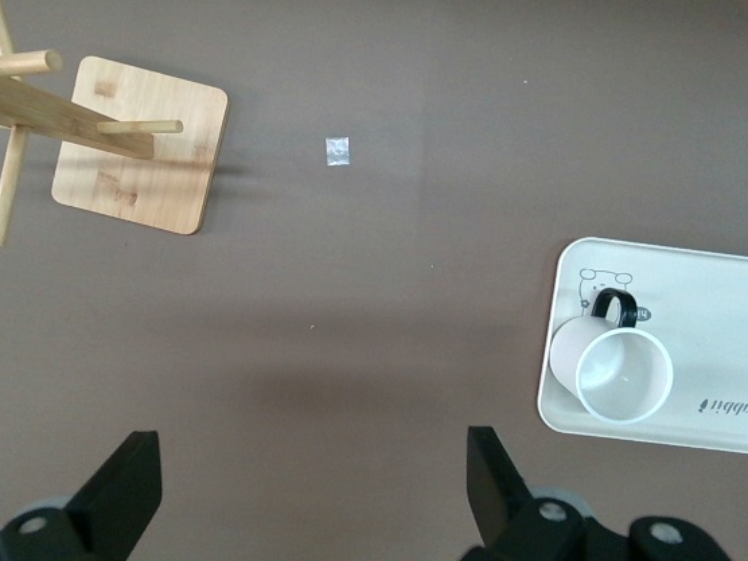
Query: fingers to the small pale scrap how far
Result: 433 mm
